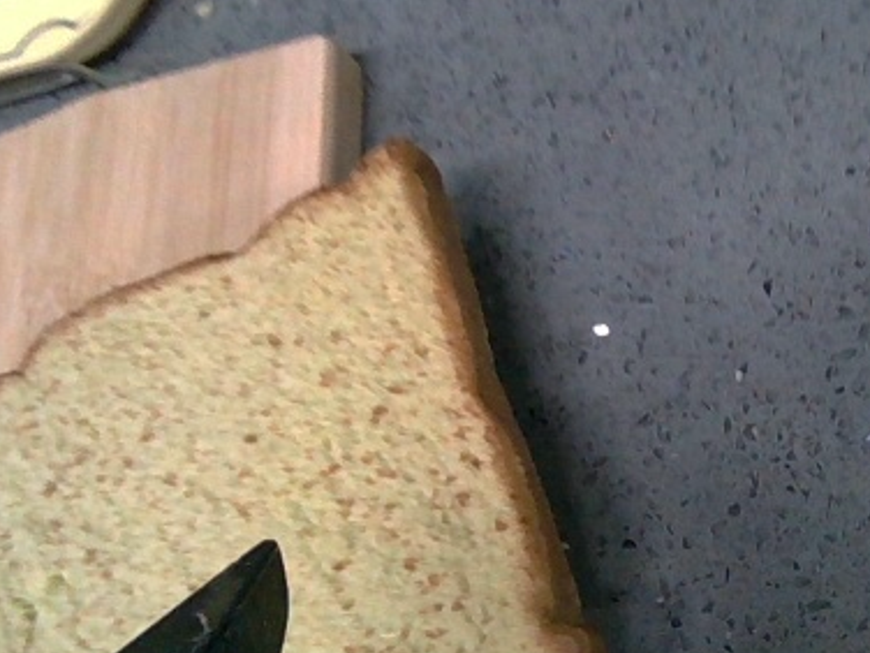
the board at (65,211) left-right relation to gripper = left
